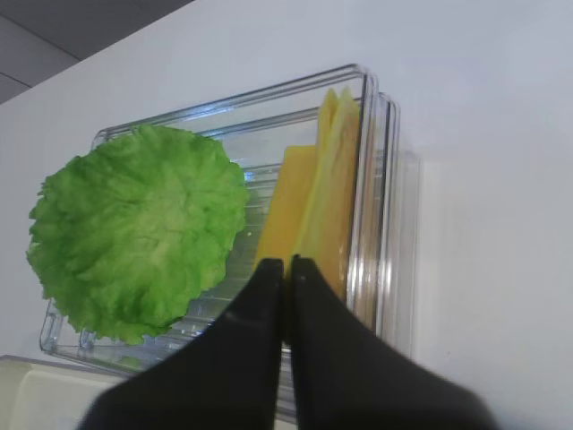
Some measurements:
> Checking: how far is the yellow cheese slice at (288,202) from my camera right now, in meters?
approximately 0.227 m
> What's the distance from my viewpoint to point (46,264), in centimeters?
approximately 23.9 cm
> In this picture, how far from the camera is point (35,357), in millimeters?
approximately 342 mm
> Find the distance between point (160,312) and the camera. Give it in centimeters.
approximately 24.5 cm
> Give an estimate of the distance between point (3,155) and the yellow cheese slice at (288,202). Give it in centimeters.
approximately 48.7 cm
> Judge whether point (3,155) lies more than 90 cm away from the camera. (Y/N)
N
